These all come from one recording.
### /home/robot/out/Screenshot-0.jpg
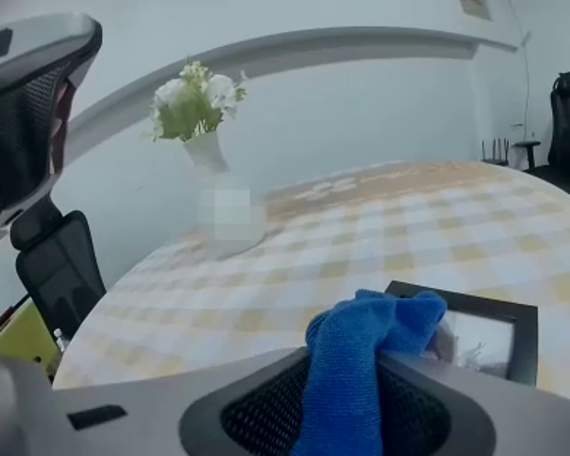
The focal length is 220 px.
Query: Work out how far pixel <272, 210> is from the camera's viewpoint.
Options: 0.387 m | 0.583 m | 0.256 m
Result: 0.583 m
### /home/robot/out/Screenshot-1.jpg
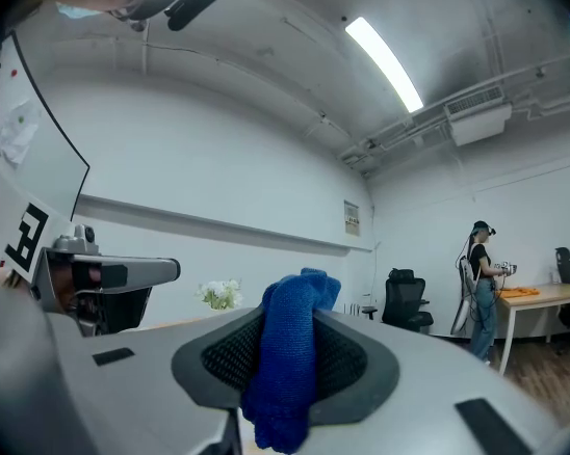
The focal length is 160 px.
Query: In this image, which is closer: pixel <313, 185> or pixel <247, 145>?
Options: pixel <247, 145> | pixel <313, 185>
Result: pixel <247, 145>
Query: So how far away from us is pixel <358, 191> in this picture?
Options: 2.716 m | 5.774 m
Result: 2.716 m
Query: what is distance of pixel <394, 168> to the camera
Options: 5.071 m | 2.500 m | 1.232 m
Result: 2.500 m
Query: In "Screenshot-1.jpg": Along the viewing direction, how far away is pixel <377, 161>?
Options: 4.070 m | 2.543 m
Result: 2.543 m
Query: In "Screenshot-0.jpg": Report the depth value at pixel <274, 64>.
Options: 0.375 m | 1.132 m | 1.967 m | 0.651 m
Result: 1.132 m
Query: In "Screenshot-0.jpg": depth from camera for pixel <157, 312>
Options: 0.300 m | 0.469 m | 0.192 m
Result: 0.300 m
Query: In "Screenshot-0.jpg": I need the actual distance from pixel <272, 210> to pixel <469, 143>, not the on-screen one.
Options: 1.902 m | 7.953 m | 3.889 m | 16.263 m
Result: 1.902 m
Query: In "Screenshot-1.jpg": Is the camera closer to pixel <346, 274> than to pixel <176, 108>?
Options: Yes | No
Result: No
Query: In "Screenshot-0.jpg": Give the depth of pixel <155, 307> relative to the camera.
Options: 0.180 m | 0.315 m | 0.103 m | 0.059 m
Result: 0.315 m
